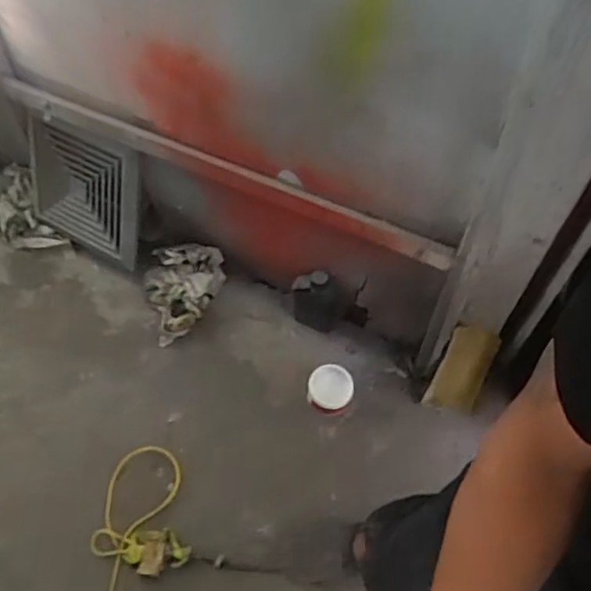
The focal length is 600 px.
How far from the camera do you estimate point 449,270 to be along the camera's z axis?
1138 millimetres

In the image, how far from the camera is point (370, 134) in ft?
3.216

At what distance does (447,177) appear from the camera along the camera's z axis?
1041 millimetres

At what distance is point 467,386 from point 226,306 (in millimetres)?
609

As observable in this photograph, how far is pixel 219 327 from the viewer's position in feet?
4.845

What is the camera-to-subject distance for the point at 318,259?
1.327 metres

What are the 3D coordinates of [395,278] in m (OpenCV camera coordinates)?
(0.206, -0.034, 1.225)

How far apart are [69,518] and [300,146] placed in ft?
3.187

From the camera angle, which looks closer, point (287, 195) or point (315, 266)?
point (287, 195)

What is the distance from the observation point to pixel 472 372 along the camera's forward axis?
1363mm

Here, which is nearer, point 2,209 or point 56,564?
point 56,564

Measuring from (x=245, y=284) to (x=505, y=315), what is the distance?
632 millimetres

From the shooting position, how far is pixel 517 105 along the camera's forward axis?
2.804 feet

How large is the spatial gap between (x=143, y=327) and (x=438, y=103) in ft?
2.977

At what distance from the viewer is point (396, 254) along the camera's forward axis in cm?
115.2

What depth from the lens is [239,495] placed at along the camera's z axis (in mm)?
1320

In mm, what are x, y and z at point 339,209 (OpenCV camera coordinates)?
(85, -166, 1146)

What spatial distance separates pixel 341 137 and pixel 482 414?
2.539ft

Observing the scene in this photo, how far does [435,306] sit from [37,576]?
103.0cm

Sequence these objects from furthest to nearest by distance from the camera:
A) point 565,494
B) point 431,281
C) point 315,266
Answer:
point 315,266
point 431,281
point 565,494

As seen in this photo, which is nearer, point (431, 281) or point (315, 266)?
point (431, 281)

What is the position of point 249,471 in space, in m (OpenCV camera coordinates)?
(-0.103, 0.397, 1.349)

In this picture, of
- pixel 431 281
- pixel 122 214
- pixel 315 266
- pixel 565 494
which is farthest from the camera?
pixel 122 214
